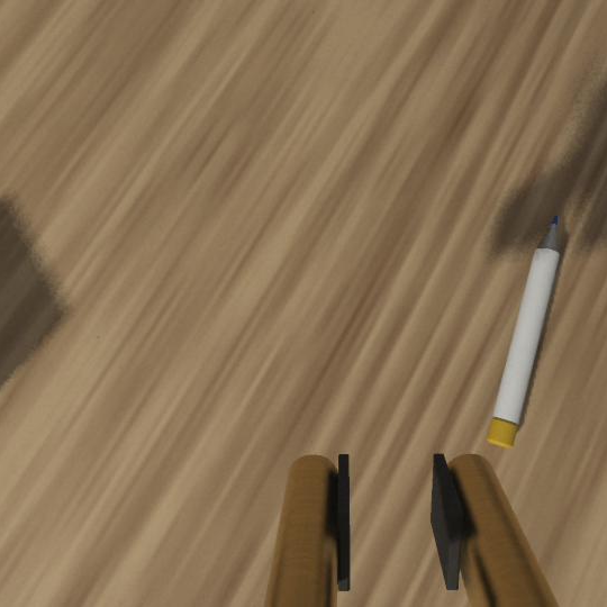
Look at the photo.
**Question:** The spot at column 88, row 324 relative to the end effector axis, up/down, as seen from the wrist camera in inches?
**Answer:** up: 0.5

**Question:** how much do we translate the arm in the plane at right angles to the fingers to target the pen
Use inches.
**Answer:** right: 2.2, up: 0.2

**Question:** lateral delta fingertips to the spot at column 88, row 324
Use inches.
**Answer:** left: 4.1

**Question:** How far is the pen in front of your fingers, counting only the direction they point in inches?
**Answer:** 3.1

